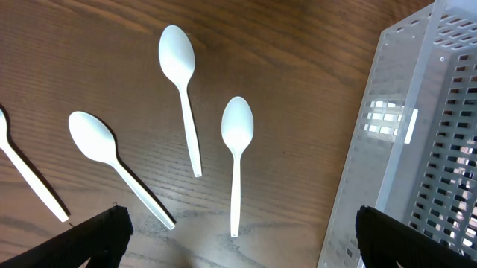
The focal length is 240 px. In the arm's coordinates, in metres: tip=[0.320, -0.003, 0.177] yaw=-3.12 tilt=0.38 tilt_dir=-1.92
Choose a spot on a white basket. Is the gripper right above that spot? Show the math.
White basket: at (408, 175)
Going straight down, the gripper lands at: (215, 146)
Gap right in the image: about 0.251 m
Gap up in the image: about -0.040 m
Image right, in the arm's axes = (cos(yaw), sin(yaw)) = (cos(-3.12), sin(-3.12)) = (-1.000, -0.022)
Image up, in the arm's axes = (-sin(yaw), cos(yaw)) = (0.022, -1.000)
Move = gap right * image right + gap up * image up = 0.251 * (-1.000, -0.022) + (-0.040) * (0.022, -1.000) = (-0.252, 0.034) m
New position = tip + move = (0.320, -0.003) + (-0.252, 0.034) = (0.068, 0.031) m
Distance to move = sqrt((-0.252)^2 + 0.034^2) = 0.254 m
Lined up (within 0.02 m)? 0.254 >= 0.02, so no
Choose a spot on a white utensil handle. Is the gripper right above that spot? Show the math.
White utensil handle: at (37, 185)
Going straight down, the gripper lands at: (215, 146)
Gap right in the image: about -0.195 m
Gap up in the image: about -0.041 m
Image right, in the arm's axes = (cos(yaw), sin(yaw)) = (cos(-3.12), sin(-3.12)) = (-1.000, -0.022)
Image up, in the arm's axes = (-sin(yaw), cos(yaw)) = (0.022, -1.000)
Move = gap right * image right + gap up * image up = -0.195 * (-1.000, -0.022) + (-0.041) * (0.022, -1.000) = (0.194, 0.045) m
New position = tip + move = (0.320, -0.003) + (0.194, 0.045) = (0.514, 0.042) m
Distance to move = sqrt(0.194^2 + 0.045^2) = 0.199 m
Lined up (within 0.02 m)? 0.199 >= 0.02, so no
